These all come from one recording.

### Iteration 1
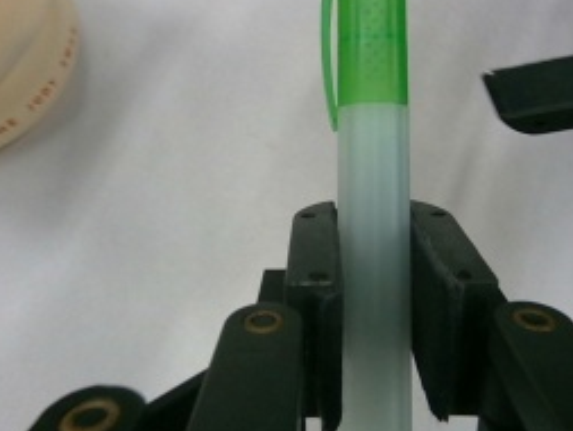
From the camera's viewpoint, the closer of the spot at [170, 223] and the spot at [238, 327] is the spot at [238, 327].
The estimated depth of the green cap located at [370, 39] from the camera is 9.0 cm.
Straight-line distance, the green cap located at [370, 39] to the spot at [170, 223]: 12.8 cm.

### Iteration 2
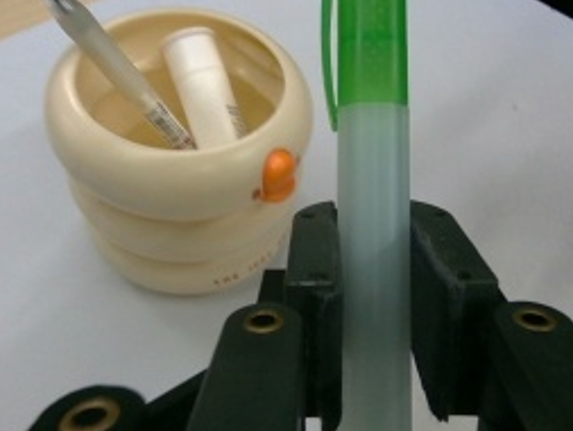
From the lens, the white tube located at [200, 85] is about 21.2 cm away.
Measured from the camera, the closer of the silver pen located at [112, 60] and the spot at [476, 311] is the spot at [476, 311].
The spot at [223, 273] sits 22.7 cm from the camera.
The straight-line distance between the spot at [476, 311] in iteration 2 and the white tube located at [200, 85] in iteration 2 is 16.9 cm.

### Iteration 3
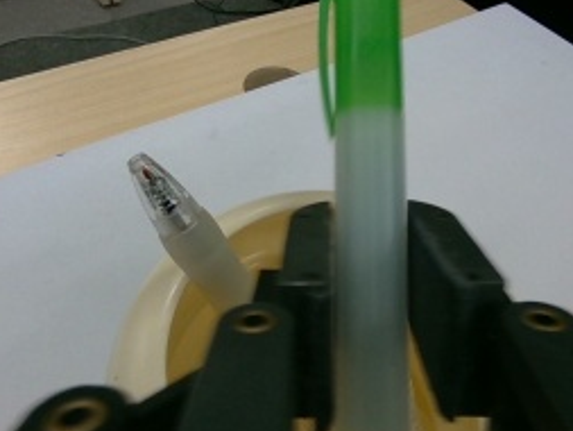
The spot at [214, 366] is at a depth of 6.3 cm.
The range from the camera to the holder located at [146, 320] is 9.0 cm.
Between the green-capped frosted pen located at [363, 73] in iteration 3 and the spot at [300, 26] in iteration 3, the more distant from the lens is the spot at [300, 26] in iteration 3.
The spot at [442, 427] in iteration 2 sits 22.4 cm from the camera.

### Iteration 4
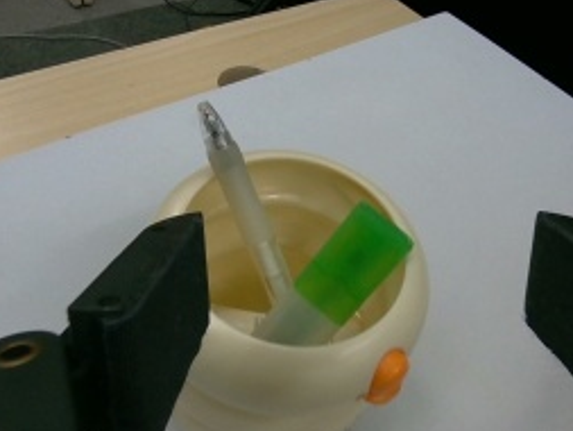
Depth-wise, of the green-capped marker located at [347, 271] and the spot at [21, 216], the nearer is the green-capped marker located at [347, 271].
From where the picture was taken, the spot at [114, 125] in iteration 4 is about 32.9 cm away.
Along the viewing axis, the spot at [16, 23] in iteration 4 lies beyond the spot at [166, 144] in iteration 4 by 114.0 cm.
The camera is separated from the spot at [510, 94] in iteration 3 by 34.3 cm.
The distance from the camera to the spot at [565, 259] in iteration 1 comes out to 21.4 cm.
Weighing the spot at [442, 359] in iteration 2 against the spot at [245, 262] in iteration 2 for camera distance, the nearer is the spot at [442, 359] in iteration 2.
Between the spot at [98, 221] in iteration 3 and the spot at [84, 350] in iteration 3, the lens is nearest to the spot at [84, 350] in iteration 3.
